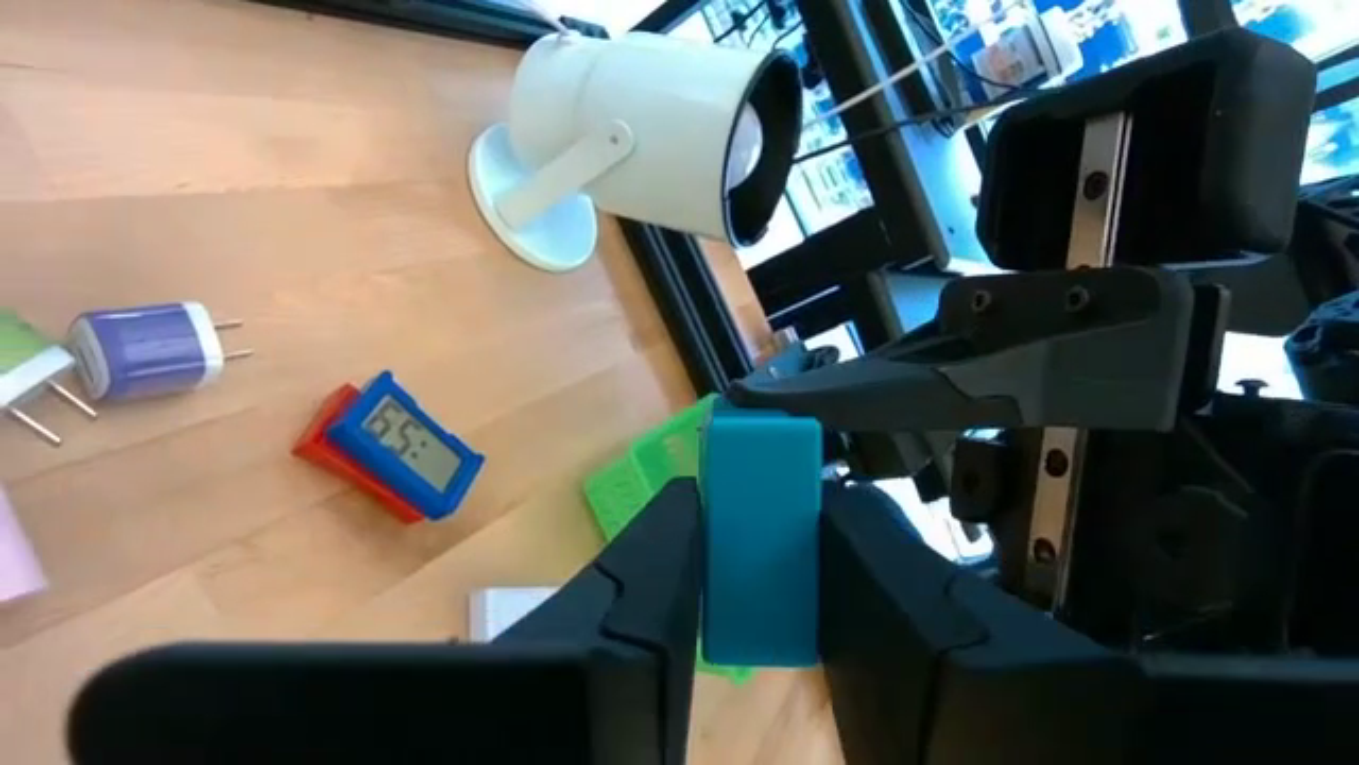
| estimated width of the blue block | 0.015 metres |
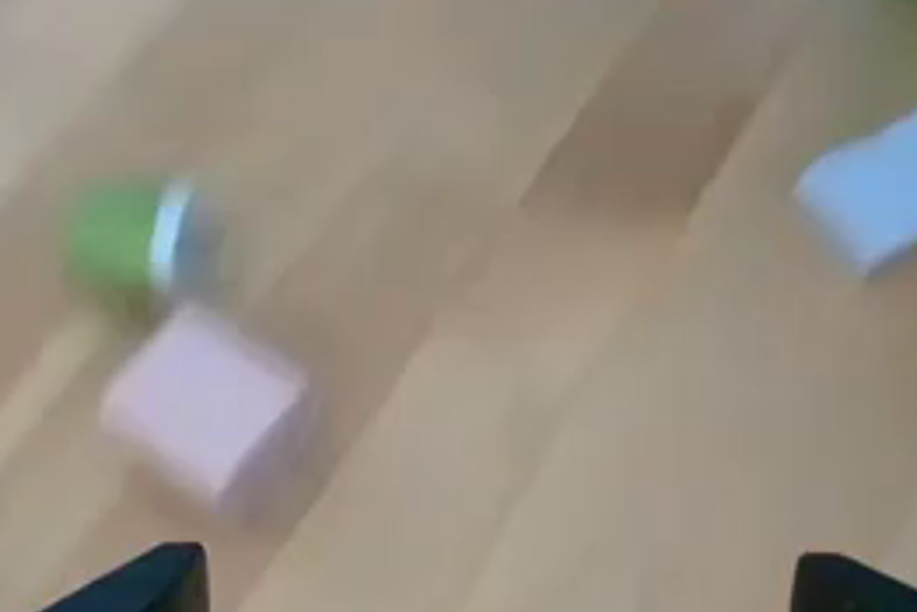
| estimated width of the pink block | 0.050 metres |
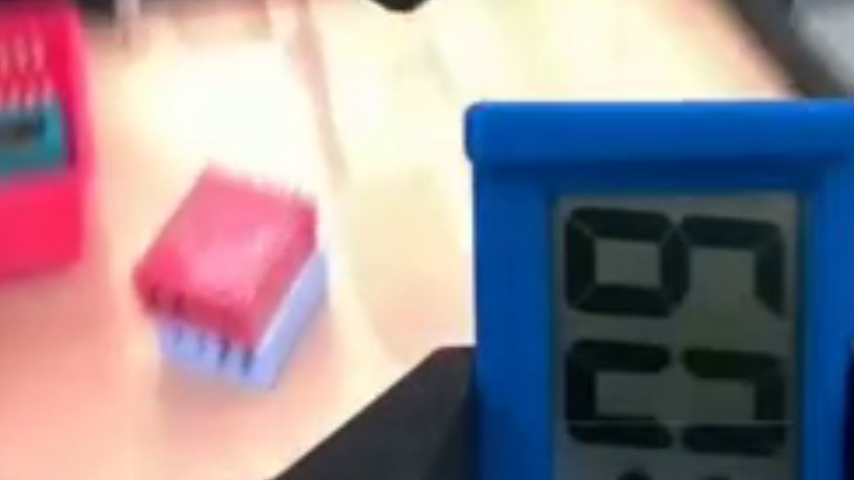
| estimated width of the red block | 0.049 metres |
